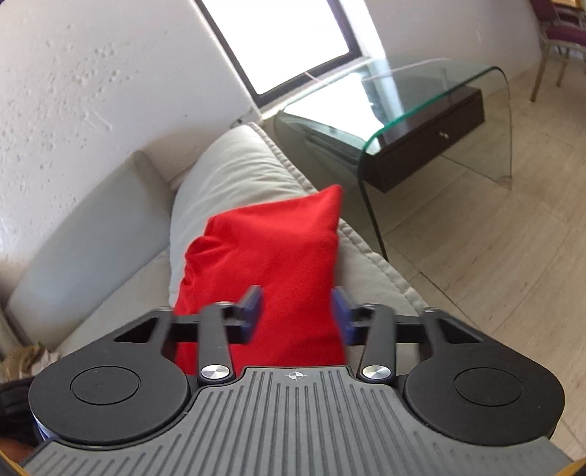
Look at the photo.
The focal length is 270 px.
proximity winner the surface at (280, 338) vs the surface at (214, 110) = The surface at (280, 338)
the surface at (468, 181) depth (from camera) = 79.5 cm
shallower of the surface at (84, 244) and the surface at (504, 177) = The surface at (84, 244)
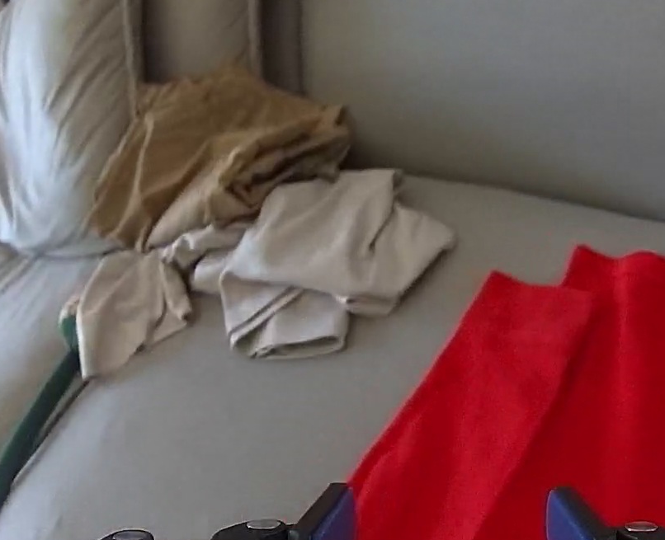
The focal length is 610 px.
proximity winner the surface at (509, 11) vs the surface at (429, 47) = The surface at (509, 11)
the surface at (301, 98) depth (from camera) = 71.1 cm
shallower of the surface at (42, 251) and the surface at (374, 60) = The surface at (374, 60)
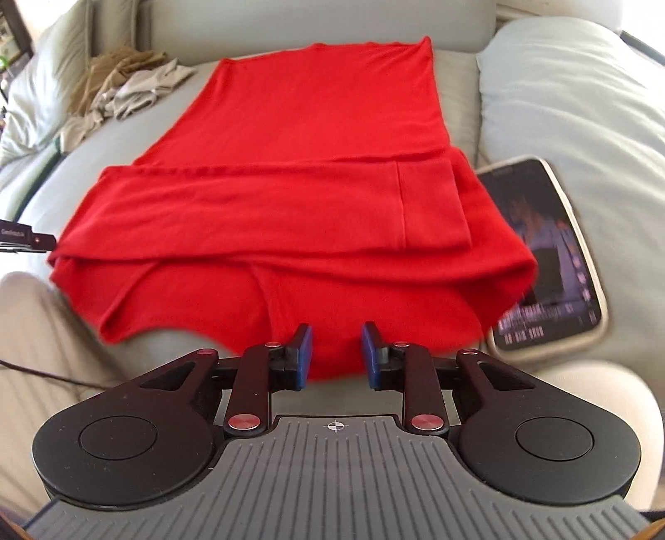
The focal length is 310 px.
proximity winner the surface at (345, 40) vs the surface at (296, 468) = The surface at (296, 468)
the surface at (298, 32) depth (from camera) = 50.5 cm
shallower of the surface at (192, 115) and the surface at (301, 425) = The surface at (301, 425)
